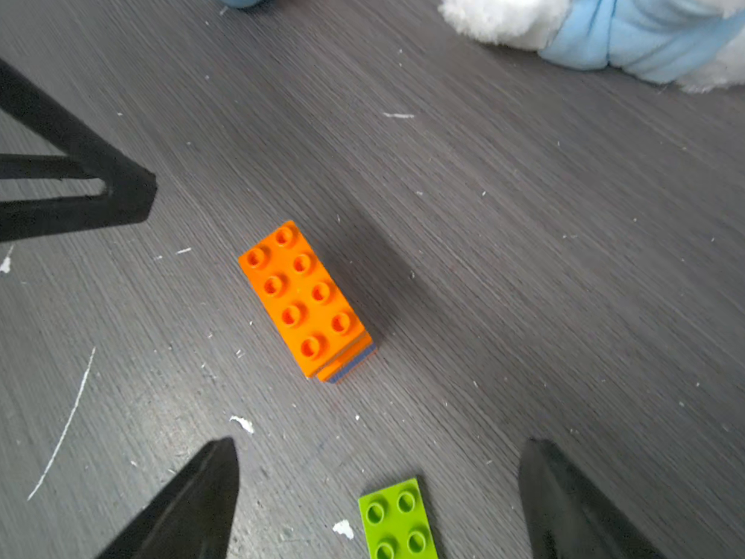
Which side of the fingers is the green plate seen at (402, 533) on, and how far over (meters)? Right: 0.005 meters.
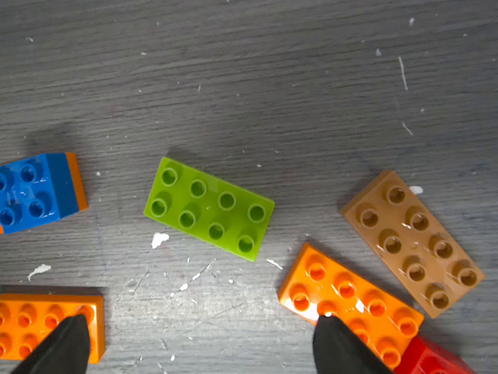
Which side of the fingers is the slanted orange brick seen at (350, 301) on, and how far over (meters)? Right: 0.068 meters.
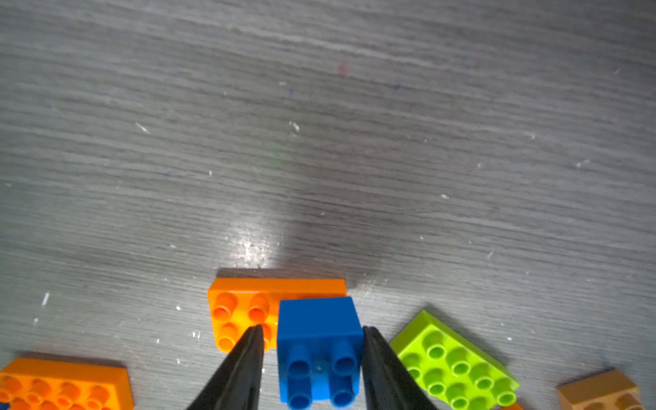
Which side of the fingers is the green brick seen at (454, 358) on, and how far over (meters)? Right: 0.063 meters.
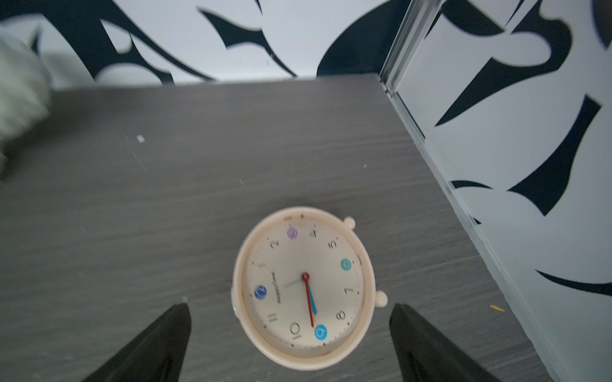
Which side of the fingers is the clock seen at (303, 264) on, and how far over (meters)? Right: 0.004 meters.
